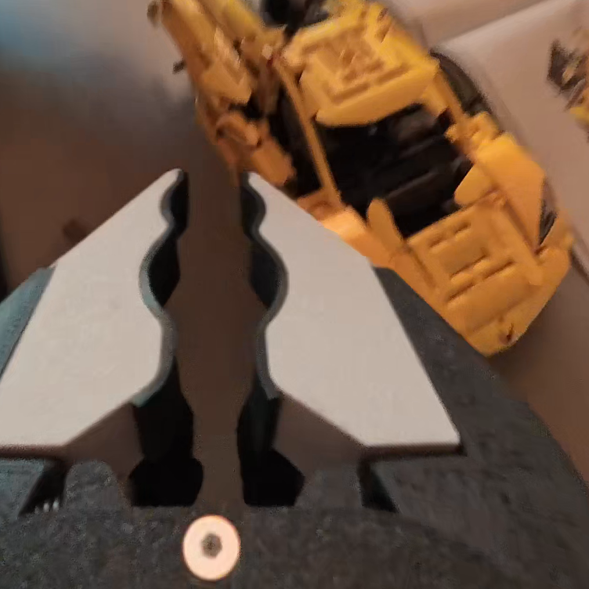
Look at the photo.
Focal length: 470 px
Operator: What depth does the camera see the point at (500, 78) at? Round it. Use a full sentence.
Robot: The image puts the point at (500, 78) at a depth of 29 cm.
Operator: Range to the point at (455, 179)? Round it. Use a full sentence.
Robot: The point at (455, 179) lies at roughly 24 cm from the camera.
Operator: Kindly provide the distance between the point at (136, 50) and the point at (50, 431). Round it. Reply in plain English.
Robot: Straight-line distance, the point at (136, 50) to the point at (50, 431): 29 cm.
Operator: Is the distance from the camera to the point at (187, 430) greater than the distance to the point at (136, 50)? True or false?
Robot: false
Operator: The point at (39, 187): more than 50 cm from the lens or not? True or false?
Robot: false
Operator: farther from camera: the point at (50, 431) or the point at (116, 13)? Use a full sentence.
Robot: When the point at (50, 431) and the point at (116, 13) are compared by camera distance, the farther is the point at (116, 13).
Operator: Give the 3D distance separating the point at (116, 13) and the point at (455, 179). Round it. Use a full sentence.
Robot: The real-world distance between the point at (116, 13) and the point at (455, 179) is approximately 25 cm.
